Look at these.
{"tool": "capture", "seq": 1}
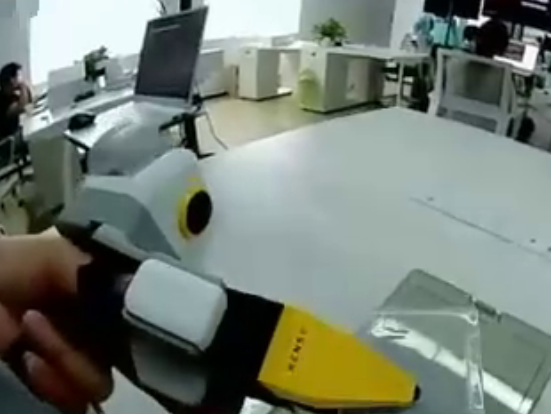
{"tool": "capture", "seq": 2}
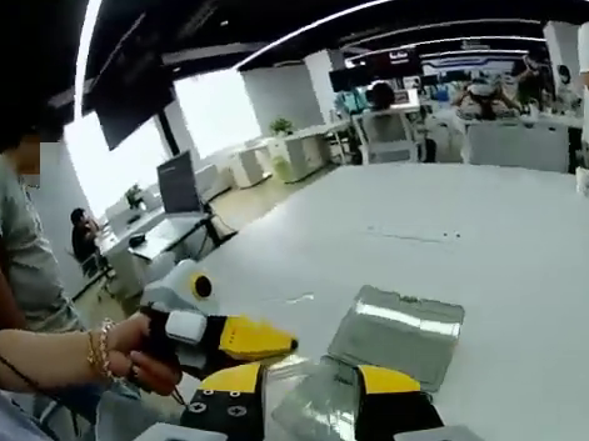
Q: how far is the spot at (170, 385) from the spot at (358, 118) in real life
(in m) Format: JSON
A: {"answer_m": 2.20}
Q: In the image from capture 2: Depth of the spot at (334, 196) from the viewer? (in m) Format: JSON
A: {"answer_m": 1.01}
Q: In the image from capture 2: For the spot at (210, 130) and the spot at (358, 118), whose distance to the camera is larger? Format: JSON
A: {"answer": "spot at (210, 130)"}
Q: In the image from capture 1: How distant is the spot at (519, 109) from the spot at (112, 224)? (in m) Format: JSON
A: {"answer_m": 2.40}
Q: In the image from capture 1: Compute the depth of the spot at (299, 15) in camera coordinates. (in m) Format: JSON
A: {"answer_m": 4.86}
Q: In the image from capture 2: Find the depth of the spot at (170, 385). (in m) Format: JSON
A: {"answer_m": 0.19}
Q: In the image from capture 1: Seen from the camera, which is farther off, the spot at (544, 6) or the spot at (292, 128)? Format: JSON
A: {"answer": "spot at (292, 128)"}
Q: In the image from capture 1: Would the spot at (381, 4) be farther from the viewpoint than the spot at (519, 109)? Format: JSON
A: {"answer": true}
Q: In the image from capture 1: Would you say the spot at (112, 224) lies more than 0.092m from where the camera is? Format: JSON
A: {"answer": true}
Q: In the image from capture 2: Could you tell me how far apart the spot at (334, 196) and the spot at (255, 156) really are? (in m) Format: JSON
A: {"answer_m": 4.06}
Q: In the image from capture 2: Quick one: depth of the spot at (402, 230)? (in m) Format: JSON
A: {"answer_m": 0.63}
